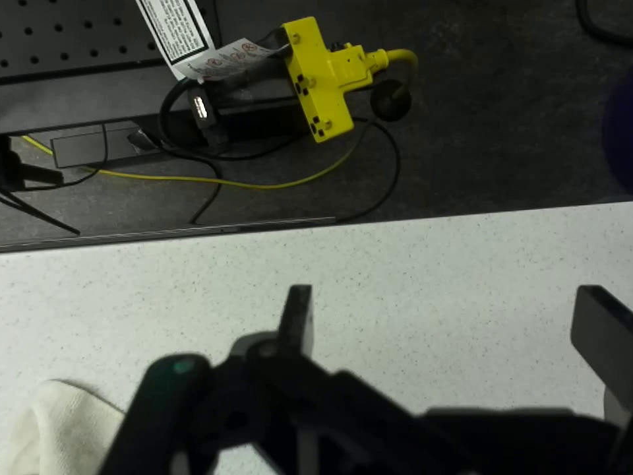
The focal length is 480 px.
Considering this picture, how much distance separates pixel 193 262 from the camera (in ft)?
1.37

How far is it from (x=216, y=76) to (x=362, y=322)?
0.827ft

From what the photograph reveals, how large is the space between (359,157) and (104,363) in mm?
1006

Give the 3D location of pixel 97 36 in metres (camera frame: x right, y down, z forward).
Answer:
(-0.197, -0.182, 0.454)

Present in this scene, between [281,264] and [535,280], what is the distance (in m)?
0.24

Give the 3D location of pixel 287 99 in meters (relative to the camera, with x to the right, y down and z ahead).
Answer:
(-0.028, -0.136, 0.479)

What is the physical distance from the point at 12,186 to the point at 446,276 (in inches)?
18.20

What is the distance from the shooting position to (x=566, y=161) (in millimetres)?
1369

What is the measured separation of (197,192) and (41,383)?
0.93m

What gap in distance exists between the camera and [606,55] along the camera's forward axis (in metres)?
1.36

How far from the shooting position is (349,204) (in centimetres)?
132.9

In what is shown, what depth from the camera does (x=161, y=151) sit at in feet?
4.01

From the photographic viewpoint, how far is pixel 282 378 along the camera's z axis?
4.14 inches

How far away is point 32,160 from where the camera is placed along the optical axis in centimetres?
125.2

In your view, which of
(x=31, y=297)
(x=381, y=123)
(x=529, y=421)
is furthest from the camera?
(x=381, y=123)

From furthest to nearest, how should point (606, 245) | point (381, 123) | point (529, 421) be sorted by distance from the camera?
point (381, 123) > point (606, 245) > point (529, 421)

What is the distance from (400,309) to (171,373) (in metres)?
0.35

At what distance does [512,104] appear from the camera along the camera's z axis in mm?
1350

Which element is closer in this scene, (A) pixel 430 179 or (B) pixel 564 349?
(B) pixel 564 349

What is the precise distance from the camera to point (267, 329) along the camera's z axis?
16.79 inches

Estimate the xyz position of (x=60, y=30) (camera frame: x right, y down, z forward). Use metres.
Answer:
(-0.231, -0.188, 0.456)

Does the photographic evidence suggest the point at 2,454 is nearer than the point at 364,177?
Yes
